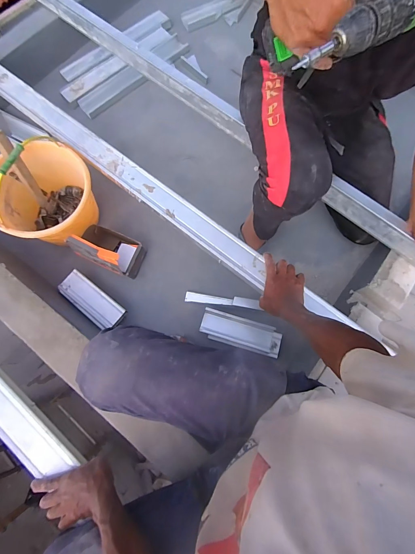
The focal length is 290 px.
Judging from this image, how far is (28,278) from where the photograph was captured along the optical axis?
33.21 inches

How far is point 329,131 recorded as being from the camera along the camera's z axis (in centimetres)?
71.0

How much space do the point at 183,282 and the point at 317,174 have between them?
0.58m

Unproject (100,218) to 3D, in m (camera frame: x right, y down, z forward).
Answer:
(-0.371, -0.204, 0.990)

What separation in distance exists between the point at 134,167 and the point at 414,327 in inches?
87.35

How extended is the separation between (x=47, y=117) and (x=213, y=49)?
709 millimetres

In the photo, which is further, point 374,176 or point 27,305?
point 374,176

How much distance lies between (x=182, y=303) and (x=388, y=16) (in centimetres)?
81.1

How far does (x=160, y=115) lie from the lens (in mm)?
1054

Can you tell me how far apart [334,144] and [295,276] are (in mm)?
352

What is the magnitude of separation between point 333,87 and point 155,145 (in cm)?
64.6

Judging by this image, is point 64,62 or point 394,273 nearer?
point 394,273

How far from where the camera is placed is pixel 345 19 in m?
0.27

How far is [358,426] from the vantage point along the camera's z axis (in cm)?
21.8

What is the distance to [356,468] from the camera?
0.19m

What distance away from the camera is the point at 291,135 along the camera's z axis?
1.652ft

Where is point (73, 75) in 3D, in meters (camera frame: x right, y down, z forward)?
(-0.511, -0.768, 1.088)

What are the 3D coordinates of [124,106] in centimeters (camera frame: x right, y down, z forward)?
(-31.3, -64.3, 107.6)

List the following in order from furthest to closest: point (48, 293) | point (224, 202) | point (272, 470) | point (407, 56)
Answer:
1. point (224, 202)
2. point (48, 293)
3. point (407, 56)
4. point (272, 470)

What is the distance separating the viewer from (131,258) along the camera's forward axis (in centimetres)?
86.6

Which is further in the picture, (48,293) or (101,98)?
(101,98)

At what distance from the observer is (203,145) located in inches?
40.75

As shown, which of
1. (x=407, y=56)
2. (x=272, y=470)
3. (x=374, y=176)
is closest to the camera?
(x=272, y=470)
